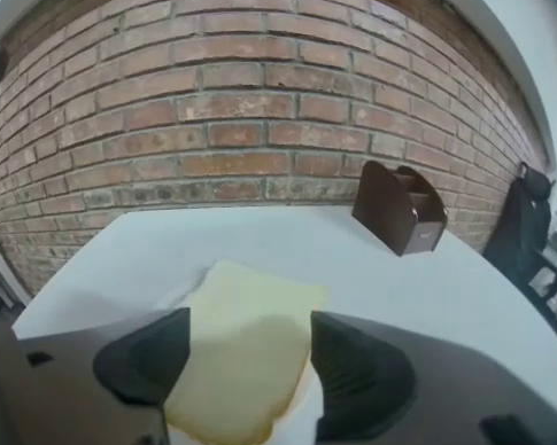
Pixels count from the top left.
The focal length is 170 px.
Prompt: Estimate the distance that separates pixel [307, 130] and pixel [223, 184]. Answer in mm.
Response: 206 millimetres

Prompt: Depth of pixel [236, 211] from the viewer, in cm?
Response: 36.1 centimetres

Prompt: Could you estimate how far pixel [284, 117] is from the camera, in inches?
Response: 12.3 inches

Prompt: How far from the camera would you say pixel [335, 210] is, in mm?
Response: 394 millimetres

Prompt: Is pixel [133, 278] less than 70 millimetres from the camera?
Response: no

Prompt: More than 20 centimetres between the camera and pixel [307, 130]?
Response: yes

